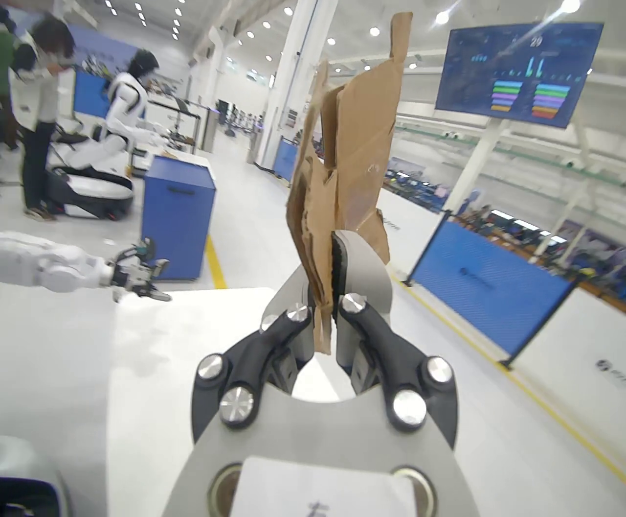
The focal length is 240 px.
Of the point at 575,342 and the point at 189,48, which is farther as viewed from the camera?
the point at 189,48

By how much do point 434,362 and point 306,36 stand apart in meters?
5.393

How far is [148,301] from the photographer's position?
0.813 m

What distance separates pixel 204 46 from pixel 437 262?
7.200 meters

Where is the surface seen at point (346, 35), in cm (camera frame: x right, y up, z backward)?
(52.6, 431.5, -470.1)

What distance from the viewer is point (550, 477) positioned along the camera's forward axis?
142.2cm

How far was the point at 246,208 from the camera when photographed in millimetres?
3978

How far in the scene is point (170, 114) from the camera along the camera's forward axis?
4121 millimetres

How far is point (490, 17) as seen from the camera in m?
2.835

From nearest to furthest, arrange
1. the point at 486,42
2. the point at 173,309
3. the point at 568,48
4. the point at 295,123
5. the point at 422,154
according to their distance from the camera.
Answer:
the point at 173,309 < the point at 568,48 < the point at 486,42 < the point at 422,154 < the point at 295,123

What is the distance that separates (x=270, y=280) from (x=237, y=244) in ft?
2.410

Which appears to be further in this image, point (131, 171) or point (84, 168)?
point (131, 171)

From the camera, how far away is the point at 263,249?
294.9 cm

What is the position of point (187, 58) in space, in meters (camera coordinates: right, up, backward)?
(-3.318, 4.627, -5.545)

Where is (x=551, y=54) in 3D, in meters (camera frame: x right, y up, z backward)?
(2.157, 1.803, -2.038)

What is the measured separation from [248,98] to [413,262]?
5.601m

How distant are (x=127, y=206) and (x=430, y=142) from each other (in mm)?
4437

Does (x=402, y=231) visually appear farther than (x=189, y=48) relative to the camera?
No

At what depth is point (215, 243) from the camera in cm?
267.1

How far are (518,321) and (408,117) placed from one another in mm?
3778

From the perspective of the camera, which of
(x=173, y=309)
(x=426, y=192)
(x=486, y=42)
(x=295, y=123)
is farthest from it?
(x=295, y=123)

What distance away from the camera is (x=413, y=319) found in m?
2.730

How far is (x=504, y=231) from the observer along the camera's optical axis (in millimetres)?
2946
